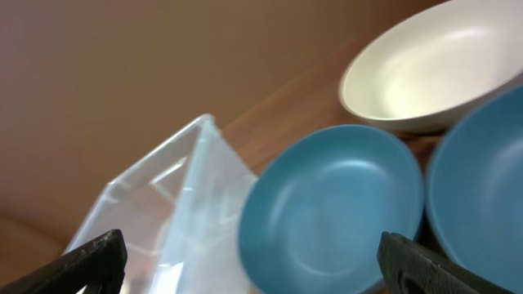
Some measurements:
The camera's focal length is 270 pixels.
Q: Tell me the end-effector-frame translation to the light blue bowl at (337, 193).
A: right: 3.6 inches, down: 4.3 inches, forward: 7.6 inches
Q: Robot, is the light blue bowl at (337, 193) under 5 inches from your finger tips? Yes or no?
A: no
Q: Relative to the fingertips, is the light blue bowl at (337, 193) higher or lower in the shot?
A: higher
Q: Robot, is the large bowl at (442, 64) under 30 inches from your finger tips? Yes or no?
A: yes
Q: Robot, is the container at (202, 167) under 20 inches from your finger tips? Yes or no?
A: yes
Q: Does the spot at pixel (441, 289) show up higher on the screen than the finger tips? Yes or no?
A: no
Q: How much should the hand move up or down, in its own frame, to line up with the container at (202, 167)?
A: down: 3.3 inches
